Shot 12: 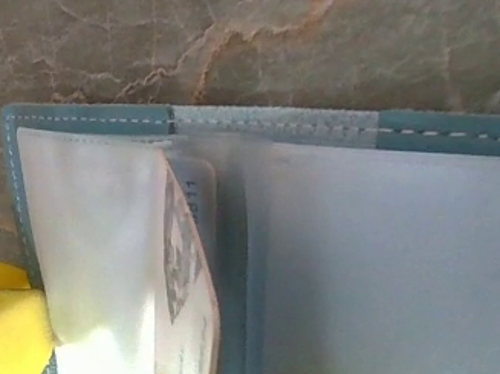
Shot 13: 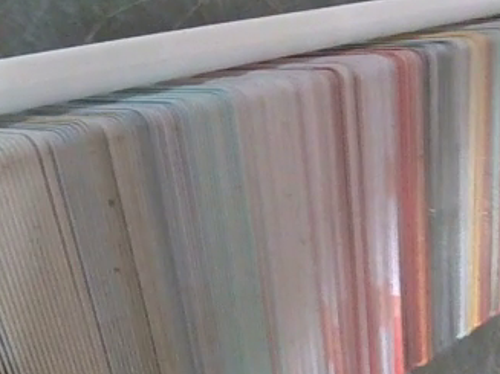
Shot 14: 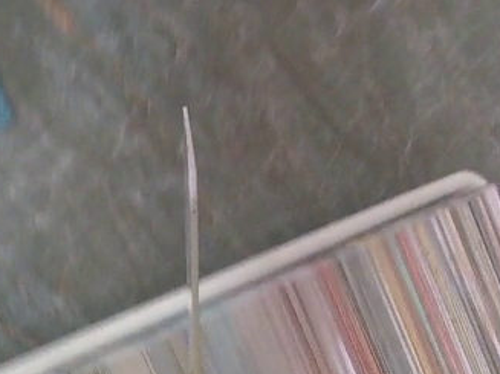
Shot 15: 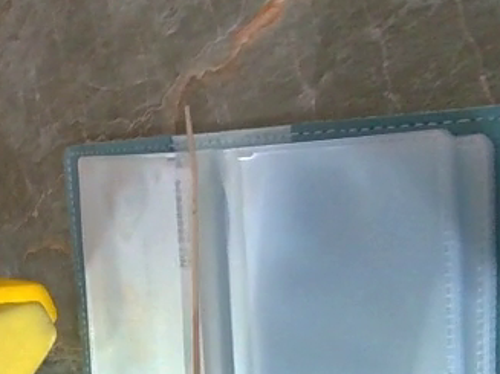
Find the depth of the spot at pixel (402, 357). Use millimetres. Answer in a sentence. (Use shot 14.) Looking through the camera, the spot at pixel (402, 357) is about 257 millimeters away.
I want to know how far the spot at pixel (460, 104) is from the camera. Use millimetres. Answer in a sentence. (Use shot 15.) In camera coordinates, the spot at pixel (460, 104) has a depth of 125 millimeters.
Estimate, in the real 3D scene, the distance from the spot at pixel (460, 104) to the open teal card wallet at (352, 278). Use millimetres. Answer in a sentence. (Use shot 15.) distance from the spot at pixel (460, 104) to the open teal card wallet at (352, 278) is roughly 42 millimeters
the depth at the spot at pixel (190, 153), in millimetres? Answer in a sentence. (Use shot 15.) Seen from the camera, the spot at pixel (190, 153) lies at a depth of 163 millimeters.
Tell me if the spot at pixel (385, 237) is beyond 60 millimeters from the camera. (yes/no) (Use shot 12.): yes
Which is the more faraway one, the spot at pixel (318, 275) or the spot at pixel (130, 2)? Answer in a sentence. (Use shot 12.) Between the spot at pixel (130, 2) and the spot at pixel (318, 275), the one that lies farther from the camera is the spot at pixel (130, 2).
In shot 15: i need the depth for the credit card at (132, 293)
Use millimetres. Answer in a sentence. The credit card at (132, 293) is at a depth of 184 millimeters.
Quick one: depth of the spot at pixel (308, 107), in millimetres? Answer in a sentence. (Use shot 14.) From the lens, the spot at pixel (308, 107) is about 324 millimeters away.
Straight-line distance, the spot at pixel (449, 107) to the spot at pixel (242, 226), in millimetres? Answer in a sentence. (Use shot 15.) The spot at pixel (242, 226) lies at a distance from the spot at pixel (449, 107) of about 56 millimeters.
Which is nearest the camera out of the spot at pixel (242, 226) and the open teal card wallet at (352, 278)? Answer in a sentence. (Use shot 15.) Comparing how far the spot at pixel (242, 226) and the open teal card wallet at (352, 278) are from the camera, the nearer is the open teal card wallet at (352, 278).
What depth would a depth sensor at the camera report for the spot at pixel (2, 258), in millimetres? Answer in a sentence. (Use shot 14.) The picture puts the spot at pixel (2, 258) at a depth of 244 millimeters.
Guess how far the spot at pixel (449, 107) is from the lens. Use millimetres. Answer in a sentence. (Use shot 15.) As far as I can tell, the spot at pixel (449, 107) is 126 millimeters from the camera.
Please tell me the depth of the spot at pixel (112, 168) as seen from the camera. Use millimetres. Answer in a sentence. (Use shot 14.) The camera is separated from the spot at pixel (112, 168) by 272 millimeters.
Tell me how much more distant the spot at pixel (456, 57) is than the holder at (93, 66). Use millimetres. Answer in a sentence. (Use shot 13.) Relative to the camera, the spot at pixel (456, 57) is deeper than the holder at (93, 66) by 41 millimeters.
